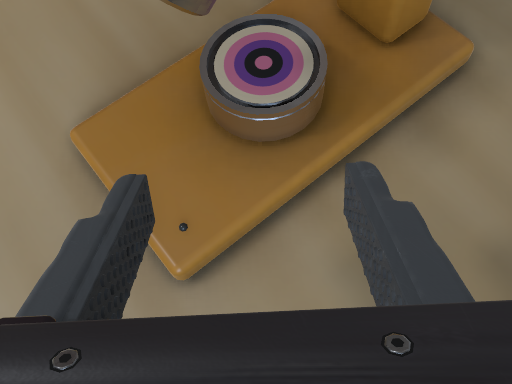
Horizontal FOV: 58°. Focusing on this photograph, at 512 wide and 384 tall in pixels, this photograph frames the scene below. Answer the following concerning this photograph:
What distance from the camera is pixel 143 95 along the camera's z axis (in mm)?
288

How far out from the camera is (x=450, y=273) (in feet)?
0.335

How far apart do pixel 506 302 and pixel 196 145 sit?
21.4 centimetres

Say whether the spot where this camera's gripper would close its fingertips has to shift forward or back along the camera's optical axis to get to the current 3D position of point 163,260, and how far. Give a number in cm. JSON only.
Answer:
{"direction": "forward", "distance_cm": 8.1}

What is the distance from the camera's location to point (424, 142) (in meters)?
0.287

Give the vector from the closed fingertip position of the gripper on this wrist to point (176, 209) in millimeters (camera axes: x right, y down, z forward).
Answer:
(-41, 9, 90)

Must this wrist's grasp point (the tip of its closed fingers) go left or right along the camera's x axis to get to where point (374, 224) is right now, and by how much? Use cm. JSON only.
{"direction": "right", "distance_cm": 3.5}

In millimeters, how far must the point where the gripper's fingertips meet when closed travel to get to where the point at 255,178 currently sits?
96

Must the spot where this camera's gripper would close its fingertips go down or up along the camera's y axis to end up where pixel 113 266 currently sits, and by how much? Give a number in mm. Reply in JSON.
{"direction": "down", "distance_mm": 19}

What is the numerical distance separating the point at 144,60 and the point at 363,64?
0.498 feet

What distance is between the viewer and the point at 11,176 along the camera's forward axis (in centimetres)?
29.1

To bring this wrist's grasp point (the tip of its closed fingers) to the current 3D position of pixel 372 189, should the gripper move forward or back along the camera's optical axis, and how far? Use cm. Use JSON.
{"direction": "back", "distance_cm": 2.5}

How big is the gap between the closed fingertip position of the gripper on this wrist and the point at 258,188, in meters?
0.093

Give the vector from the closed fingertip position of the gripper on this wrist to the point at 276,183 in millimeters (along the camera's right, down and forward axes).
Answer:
(15, -5, 94)

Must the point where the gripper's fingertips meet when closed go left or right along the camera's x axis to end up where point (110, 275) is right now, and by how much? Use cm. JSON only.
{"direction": "left", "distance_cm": 3.4}

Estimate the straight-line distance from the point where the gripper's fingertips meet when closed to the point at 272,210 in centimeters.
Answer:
10.0

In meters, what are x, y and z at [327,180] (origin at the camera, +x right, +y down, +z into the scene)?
(0.043, -0.007, 0.279)

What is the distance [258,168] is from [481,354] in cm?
20.2

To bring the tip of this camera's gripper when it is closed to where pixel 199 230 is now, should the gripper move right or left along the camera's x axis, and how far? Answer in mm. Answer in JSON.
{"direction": "left", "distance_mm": 27}

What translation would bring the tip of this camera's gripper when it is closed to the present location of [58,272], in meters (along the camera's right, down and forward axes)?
(-0.045, 0.019, -0.053)
